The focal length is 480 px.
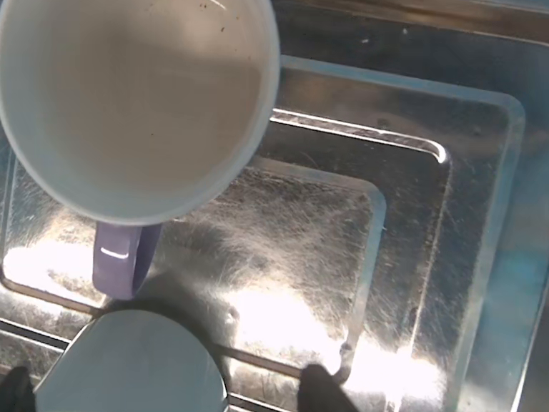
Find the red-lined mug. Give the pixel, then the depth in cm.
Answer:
(139, 369), 18.6 cm

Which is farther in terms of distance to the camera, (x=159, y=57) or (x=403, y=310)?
(x=403, y=310)

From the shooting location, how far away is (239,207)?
0.754 ft

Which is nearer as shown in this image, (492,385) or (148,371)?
(148,371)

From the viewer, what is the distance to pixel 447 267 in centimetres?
23.8

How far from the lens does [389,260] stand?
23.7 cm

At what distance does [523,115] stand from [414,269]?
74 millimetres

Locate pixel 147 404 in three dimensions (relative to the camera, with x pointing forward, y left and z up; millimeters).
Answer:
(171, 45, -63)

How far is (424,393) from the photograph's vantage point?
0.815 ft

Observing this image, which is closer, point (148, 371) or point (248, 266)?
point (148, 371)

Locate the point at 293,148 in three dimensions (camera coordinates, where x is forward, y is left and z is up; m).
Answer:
(0.225, -0.007, 0.025)

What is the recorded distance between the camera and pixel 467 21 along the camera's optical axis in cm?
21.4

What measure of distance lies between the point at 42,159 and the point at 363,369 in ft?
0.564

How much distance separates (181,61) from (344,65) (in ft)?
0.232

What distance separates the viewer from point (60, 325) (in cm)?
23.9

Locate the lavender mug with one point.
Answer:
[133,56]

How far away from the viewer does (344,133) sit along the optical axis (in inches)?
8.83

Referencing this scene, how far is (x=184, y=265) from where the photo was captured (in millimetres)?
235

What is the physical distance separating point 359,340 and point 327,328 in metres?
0.014
